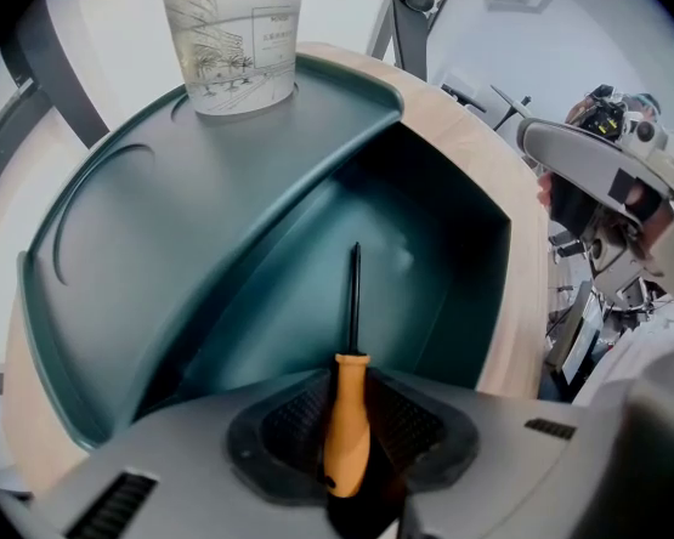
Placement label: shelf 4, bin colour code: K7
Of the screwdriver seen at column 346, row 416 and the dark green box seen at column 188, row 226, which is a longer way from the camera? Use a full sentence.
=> In this photo, of the screwdriver seen at column 346, row 416 and the dark green box seen at column 188, row 226, the more distant one is the screwdriver.
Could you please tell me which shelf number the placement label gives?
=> Shelf 4
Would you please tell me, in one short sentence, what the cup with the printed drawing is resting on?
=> The cup is on the flat part of the dark green tray.
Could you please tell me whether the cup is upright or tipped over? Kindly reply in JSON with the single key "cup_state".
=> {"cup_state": "upright"}
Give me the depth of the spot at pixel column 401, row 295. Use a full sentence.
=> The spot at pixel column 401, row 295 has a depth from the camera of 125 millimeters.
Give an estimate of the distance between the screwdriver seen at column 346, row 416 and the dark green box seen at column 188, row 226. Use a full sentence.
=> The Euclidean distance from the screwdriver seen at column 346, row 416 to the dark green box seen at column 188, row 226 measures 122 millimeters.
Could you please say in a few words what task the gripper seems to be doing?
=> Picking up or placing a screwdriver
